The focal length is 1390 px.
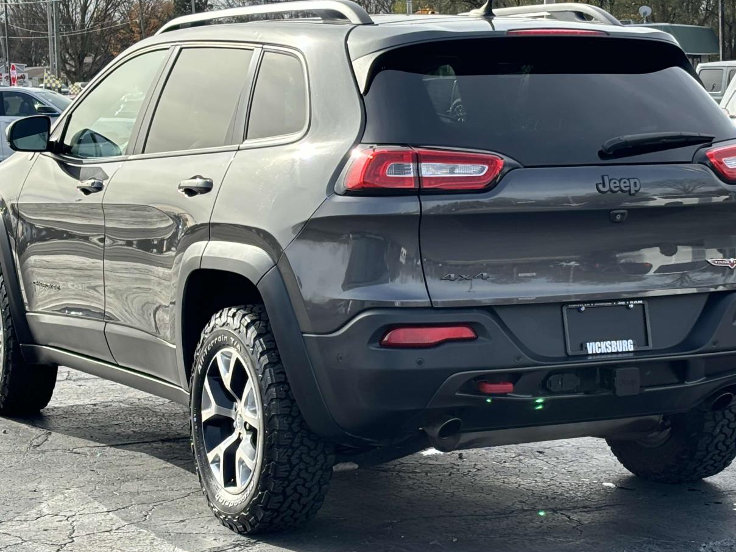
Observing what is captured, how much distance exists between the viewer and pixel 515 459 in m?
5.91

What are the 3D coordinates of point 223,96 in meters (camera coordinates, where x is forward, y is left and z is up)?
(5.19, 0.54, 0.67)

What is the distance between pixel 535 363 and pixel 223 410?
1204mm

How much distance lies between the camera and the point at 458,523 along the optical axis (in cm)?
493

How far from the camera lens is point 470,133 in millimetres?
4337

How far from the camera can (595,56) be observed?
4.68 meters

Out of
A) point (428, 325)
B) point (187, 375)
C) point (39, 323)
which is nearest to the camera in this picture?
point (428, 325)

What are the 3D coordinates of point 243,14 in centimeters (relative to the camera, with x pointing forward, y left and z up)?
(536, 48, 101)

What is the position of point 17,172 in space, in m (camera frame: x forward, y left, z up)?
(6.63, 1.66, 0.49)

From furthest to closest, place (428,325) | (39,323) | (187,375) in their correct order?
1. (39,323)
2. (187,375)
3. (428,325)

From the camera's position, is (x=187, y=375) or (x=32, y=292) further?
(x=32, y=292)

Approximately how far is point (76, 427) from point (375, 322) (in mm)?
2905

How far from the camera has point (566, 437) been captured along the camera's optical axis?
15.2ft

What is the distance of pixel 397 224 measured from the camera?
13.9 feet

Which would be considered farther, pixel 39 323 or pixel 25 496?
pixel 39 323

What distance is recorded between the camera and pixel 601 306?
4.41 metres

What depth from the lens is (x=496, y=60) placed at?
452 cm

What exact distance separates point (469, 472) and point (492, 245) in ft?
5.44

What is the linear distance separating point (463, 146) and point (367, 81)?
40 cm

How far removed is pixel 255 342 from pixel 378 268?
1.95 ft

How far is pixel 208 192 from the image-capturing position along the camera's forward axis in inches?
195

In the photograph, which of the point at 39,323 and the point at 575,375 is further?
the point at 39,323

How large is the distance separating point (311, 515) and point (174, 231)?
1.17 meters
